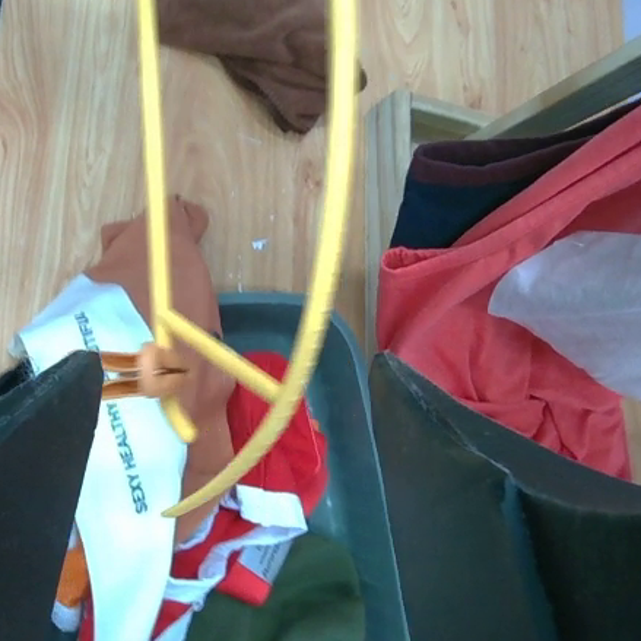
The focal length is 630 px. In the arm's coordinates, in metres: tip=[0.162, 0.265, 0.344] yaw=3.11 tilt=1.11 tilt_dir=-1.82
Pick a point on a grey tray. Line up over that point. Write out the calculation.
Grey tray: at (259, 313)
Where the gripper would land: (59, 397)
Offset right in the image: about 0.134 m
Offset up in the image: about 0.064 m
Image right, in the arm's axes = (cos(yaw), sin(yaw)) = (cos(3.11), sin(3.11)) = (-1.000, 0.032)
Image up, in the arm's axes = (-sin(yaw), cos(yaw)) = (-0.032, -1.000)
Move = offset right * image right + offset up * image up = 0.134 * (-1.000, 0.032) + 0.064 * (-0.032, -1.000) = (-0.136, -0.060) m
Goal = tip + move = (0.162, 0.265) + (-0.136, -0.060) = (0.026, 0.205) m
Length of the move = sqrt((-0.136)^2 + (-0.060)^2) = 0.149 m
Lined up to begin with (within 0.02 m)? 0.149 >= 0.02, so no
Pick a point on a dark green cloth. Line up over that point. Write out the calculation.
Dark green cloth: at (310, 611)
Where the gripper would land: (59, 397)
Offset right in the image: about 0.174 m
Offset up in the image: about -0.148 m
Image right, in the arm's axes = (cos(yaw), sin(yaw)) = (cos(3.11), sin(3.11)) = (-1.000, 0.032)
Image up, in the arm's axes = (-sin(yaw), cos(yaw)) = (-0.032, -1.000)
Move = offset right * image right + offset up * image up = 0.174 * (-1.000, 0.032) + (-0.148) * (-0.032, -1.000) = (-0.169, 0.154) m
Goal = tip + move = (0.162, 0.265) + (-0.169, 0.154) = (-0.007, 0.419) m
Length of the move = sqrt((-0.169)^2 + 0.154^2) = 0.229 m
Lined up to begin with (within 0.02 m)? 0.229 >= 0.02, so no
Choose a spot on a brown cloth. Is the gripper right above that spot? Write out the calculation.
Brown cloth: at (237, 13)
Where the gripper would land: (59, 397)
Offset right in the image: about 0.114 m
Offset up in the image: about 0.313 m
Image right, in the arm's axes = (cos(yaw), sin(yaw)) = (cos(3.11), sin(3.11)) = (-1.000, 0.032)
Image up, in the arm's axes = (-sin(yaw), cos(yaw)) = (-0.032, -1.000)
Move = offset right * image right + offset up * image up = 0.114 * (-1.000, 0.032) + 0.313 * (-0.032, -1.000) = (-0.124, -0.309) m
Goal = tip + move = (0.162, 0.265) + (-0.124, -0.309) = (0.038, -0.044) m
Length of the move = sqrt((-0.124)^2 + (-0.309)^2) = 0.333 m
Lined up (within 0.02 m)? 0.333 >= 0.02, so no
